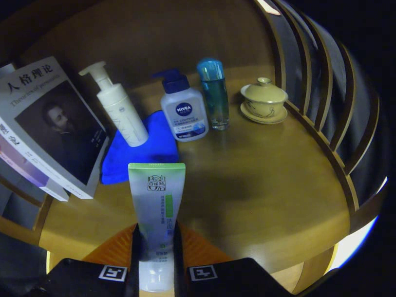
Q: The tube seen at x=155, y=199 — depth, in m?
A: Somewhere near 0.107 meters.
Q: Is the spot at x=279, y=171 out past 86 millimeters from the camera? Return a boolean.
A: true
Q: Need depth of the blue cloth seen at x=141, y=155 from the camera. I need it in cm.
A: Looks like 23.5 centimeters.
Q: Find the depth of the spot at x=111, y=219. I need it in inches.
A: That's 7.1 inches.
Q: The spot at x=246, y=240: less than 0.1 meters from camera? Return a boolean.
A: false
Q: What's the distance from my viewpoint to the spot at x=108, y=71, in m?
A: About 0.245 meters from the camera.
